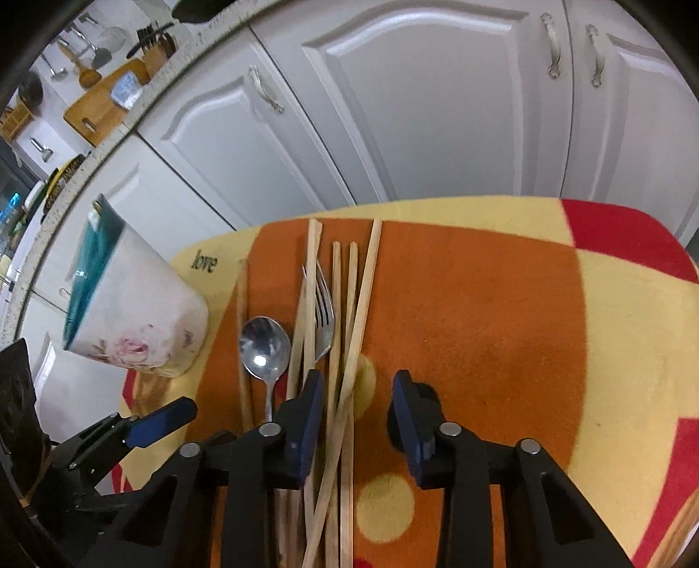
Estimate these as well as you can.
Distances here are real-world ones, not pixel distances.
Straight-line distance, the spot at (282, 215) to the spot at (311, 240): 56.4 cm.
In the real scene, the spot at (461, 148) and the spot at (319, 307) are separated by 39.8 cm, point to point.
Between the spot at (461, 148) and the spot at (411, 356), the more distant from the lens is the spot at (461, 148).
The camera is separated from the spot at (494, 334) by 12.7 cm.
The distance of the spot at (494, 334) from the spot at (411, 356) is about 4.7 cm.
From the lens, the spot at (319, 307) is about 16.8 cm away.
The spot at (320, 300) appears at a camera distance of 17.0 cm.
